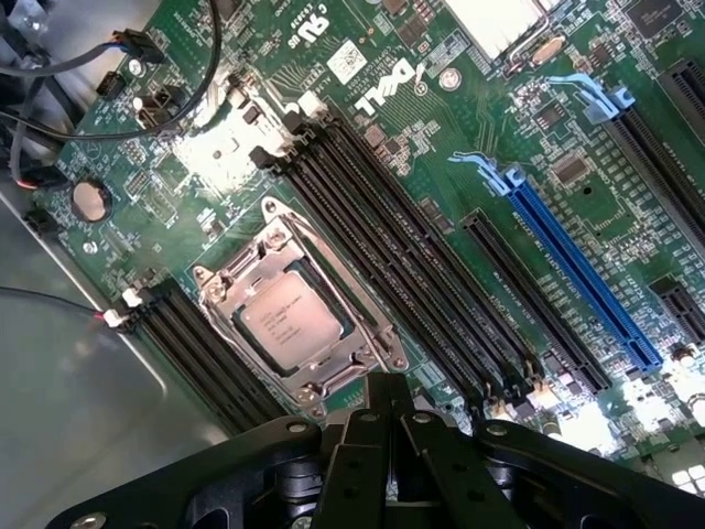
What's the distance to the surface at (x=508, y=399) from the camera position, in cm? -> 19
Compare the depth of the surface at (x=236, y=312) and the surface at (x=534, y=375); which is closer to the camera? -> surface at (x=534, y=375)
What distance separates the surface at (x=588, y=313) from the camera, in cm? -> 18
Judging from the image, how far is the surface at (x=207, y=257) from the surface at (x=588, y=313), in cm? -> 18
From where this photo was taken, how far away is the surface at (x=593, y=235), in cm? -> 17
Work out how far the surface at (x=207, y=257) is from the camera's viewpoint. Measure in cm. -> 22
